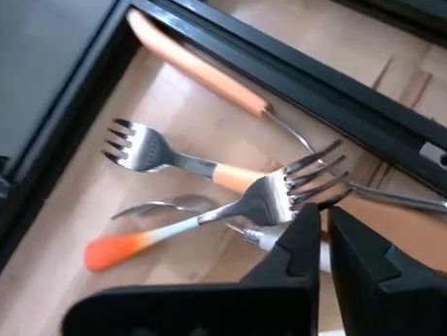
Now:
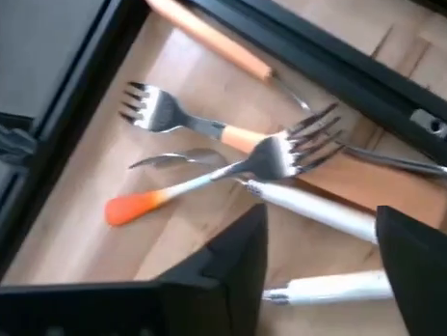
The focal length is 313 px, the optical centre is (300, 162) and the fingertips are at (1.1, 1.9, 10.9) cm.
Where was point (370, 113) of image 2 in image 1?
[373, 147]
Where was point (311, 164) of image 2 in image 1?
[316, 208]
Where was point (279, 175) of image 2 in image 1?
[276, 220]
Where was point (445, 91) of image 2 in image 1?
out of view
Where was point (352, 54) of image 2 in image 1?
[353, 87]
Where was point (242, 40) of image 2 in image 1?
[236, 74]
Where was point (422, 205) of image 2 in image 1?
[437, 247]
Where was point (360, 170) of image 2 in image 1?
[367, 210]
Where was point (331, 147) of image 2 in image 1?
[339, 190]
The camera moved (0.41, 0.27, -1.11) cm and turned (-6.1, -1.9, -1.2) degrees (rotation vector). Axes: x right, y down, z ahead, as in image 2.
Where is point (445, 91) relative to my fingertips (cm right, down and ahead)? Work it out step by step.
Match in image 1: out of view, so can't triangulate
Depth by eye ≈ 13.5 cm
Right of the camera = (x - centre x) × depth / focal length = (445 - 300) × 13.5 / 313 = 6.3 cm
Down from the camera = (y - centre y) × depth / focal length = (91 - 162) × 13.5 / 313 = -3.1 cm
From the fingertips = (right, down, depth) - fingertips = (6.3, -3.1, 13.5) - (1.1, 1.9, 10.9) = (5.2, -5.0, 2.6) cm
Between the fingers? no
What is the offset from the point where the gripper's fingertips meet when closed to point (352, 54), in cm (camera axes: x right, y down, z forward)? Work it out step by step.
Match in image 1: (353, 87)
Lens distortion: small
Without the rotation = (353, 87) rotated by (6.1, 1.9, 1.2) degrees = (368, 51)
Shift in x = 368 - 352 = 16 px
Pixels from centre = 368 - 300 = 68 px
Depth = (focal length × move right - pixels from centre × move ahead) / shift = (313 × 0.41 - 68 × (-1.11)) / 16 = (128.33 - (-75.48)) / 16 = 203.81 / 16 = 12.7 cm
Right of the camera = (x - centre x) × depth / focal length = (352 - 300) × 12.7 / 313 = 2.1 cm
Down from the camera = (y - centre y) × depth / focal length = (54 - 162) × 12.7 / 313 = -4.4 cm
From the fingertips = (right, down, depth) - fingertips = (2.1, -4.4, 12.7) - (1.1, 1.9, 10.9) = (1.0, -6.3, 1.8) cm
Between the fingers? no
